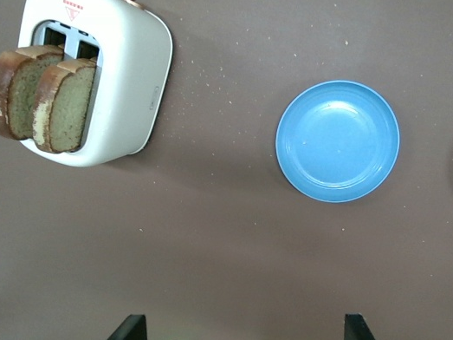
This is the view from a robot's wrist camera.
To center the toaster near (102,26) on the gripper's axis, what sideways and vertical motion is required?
Left: 18.3 centimetres, up: 23.7 centimetres
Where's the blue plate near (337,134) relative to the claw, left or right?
Right
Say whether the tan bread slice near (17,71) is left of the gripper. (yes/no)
Yes
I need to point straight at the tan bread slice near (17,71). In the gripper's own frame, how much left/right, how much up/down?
Left: 25.0 centimetres, up: 17.3 centimetres
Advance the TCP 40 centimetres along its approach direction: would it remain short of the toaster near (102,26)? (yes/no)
No
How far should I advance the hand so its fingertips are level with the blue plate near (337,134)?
40.5 centimetres
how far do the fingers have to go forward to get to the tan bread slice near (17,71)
19.7 centimetres
